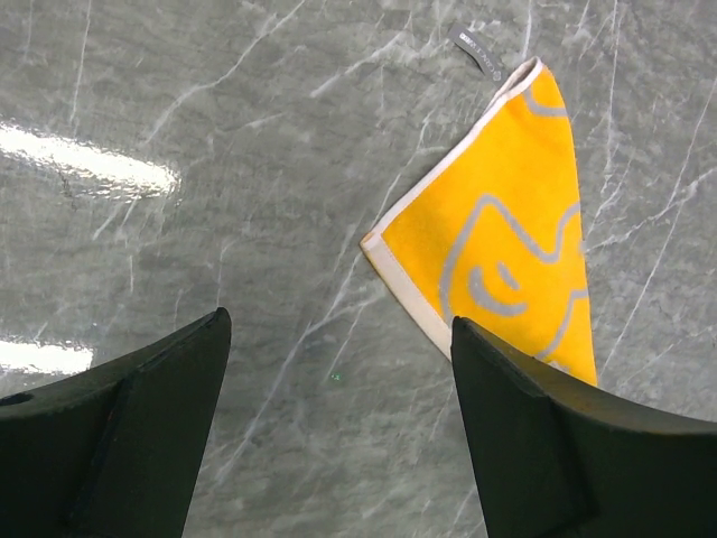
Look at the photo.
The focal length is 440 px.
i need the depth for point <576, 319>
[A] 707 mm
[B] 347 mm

B

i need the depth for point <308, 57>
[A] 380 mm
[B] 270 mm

B

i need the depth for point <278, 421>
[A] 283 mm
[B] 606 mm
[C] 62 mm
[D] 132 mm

A

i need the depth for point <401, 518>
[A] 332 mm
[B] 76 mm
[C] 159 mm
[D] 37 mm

A

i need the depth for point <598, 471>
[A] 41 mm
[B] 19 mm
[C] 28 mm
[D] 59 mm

D

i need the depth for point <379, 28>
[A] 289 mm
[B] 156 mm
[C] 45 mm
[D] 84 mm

A

